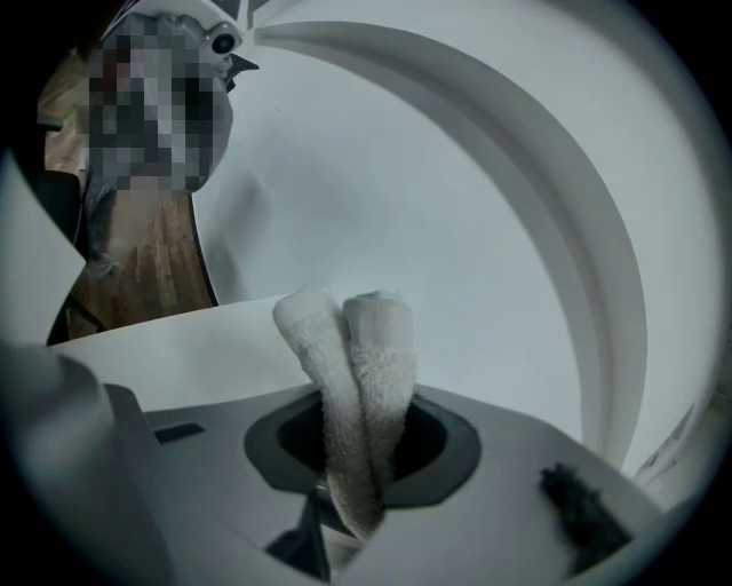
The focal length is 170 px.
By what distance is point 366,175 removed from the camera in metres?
0.452

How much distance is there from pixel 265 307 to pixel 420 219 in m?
0.414

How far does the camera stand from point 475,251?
1.227 feet

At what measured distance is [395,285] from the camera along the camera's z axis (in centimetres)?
46.0

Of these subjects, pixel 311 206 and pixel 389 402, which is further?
pixel 311 206

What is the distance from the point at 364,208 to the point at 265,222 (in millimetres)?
439

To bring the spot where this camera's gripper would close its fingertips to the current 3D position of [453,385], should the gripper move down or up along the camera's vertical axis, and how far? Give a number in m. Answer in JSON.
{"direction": "down", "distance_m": 0.211}

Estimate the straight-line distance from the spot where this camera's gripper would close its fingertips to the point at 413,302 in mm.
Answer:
364

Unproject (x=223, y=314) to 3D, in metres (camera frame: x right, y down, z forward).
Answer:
(-0.232, 0.036, 0.232)

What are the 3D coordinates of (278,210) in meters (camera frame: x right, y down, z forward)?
(-0.343, -0.318, 0.594)

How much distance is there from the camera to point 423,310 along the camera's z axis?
437 mm

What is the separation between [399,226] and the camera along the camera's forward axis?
17.19 inches

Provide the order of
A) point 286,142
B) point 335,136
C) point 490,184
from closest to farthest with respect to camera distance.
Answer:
point 490,184, point 335,136, point 286,142

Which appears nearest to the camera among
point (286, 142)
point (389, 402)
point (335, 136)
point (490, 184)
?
point (389, 402)

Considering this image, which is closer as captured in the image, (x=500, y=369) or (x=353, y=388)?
(x=353, y=388)

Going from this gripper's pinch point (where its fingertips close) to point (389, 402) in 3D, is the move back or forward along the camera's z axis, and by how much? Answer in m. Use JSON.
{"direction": "back", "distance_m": 0.033}

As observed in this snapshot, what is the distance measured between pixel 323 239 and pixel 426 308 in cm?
37.3

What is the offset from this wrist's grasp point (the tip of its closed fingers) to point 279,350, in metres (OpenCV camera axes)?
(-0.153, 0.055, 0.183)

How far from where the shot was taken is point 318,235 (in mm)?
536

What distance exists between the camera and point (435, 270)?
1.365 ft

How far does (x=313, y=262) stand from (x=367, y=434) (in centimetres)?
53.6

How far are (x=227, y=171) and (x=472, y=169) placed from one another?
1241 millimetres

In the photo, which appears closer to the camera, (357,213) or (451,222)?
(451,222)

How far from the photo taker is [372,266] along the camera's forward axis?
479mm

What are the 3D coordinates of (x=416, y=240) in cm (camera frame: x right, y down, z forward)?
(12.9, -13.1, 42.5)

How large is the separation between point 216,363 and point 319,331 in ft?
0.739

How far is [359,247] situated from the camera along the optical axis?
487mm
